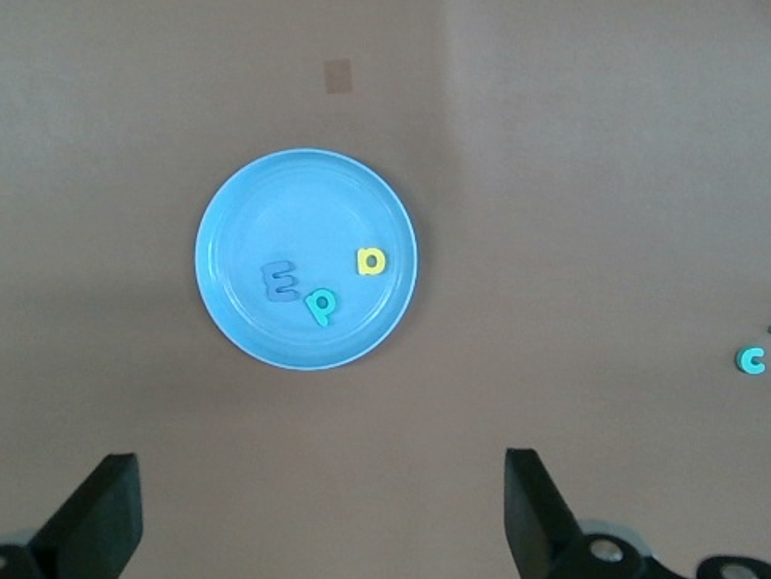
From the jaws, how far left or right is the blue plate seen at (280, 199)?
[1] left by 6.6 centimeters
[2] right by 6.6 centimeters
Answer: 1
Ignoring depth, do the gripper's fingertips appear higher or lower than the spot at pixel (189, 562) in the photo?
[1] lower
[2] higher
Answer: 2
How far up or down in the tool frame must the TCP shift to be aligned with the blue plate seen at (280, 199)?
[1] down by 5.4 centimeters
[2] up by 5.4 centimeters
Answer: 2
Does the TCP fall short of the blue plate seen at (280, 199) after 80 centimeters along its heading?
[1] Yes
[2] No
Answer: 2
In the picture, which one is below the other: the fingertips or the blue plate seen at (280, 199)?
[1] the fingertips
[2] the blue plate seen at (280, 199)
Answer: 1
